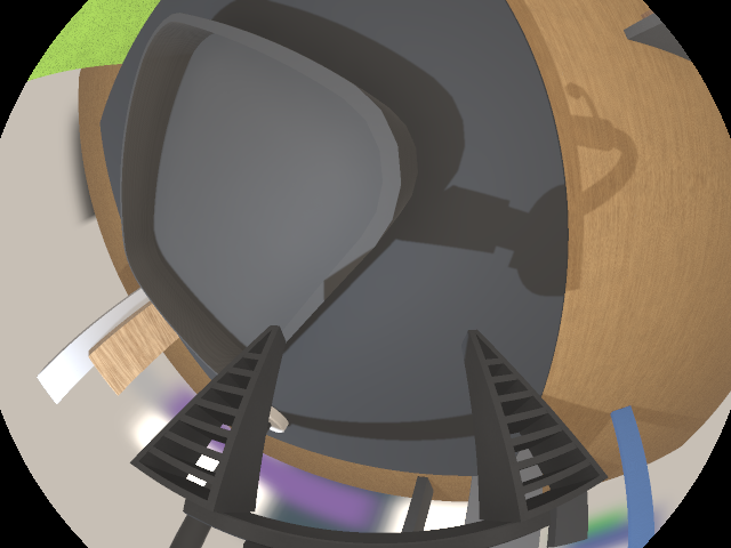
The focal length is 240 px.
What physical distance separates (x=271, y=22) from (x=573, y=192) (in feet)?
2.81

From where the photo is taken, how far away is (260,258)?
0.18 m

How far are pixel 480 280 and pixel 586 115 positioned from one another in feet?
2.71

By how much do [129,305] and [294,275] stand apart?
6.091 ft

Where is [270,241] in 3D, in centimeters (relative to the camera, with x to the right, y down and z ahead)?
(-7.1, -2.4, 17.0)

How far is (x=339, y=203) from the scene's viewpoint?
0.14 m

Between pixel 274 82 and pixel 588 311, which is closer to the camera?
pixel 274 82

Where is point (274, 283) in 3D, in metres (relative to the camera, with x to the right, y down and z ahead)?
(-0.074, 0.008, 0.189)

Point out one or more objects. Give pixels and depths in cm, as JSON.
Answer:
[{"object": "bin", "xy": [250, 183], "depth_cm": 15.1}]

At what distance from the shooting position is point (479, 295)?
141 millimetres

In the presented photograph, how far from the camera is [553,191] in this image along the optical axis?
0.10m

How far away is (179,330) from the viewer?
23.0 centimetres

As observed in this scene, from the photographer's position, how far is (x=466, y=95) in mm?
91

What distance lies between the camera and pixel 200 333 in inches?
9.71

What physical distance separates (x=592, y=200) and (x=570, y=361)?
746mm

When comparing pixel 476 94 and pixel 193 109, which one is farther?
pixel 193 109

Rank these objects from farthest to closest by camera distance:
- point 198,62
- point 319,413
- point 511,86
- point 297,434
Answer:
point 297,434, point 319,413, point 198,62, point 511,86

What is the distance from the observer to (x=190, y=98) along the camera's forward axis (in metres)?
0.13
